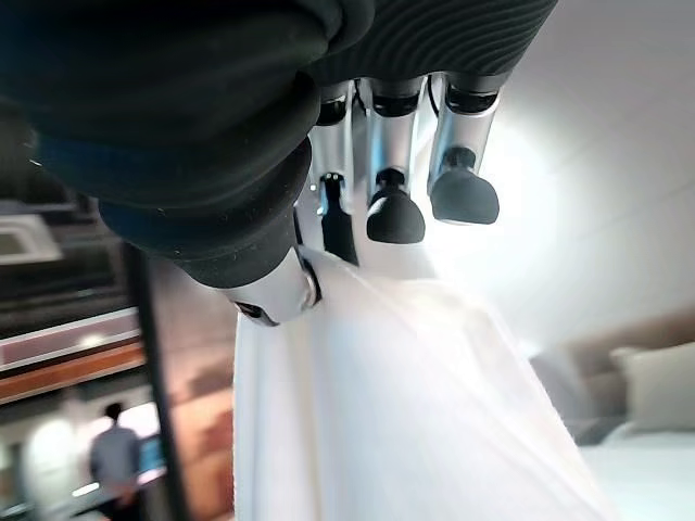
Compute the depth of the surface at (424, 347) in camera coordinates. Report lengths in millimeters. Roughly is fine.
98

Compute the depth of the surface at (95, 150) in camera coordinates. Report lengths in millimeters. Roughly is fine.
51

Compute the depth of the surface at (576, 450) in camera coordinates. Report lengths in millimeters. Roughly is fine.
95

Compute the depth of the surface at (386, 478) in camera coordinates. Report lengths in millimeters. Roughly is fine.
89

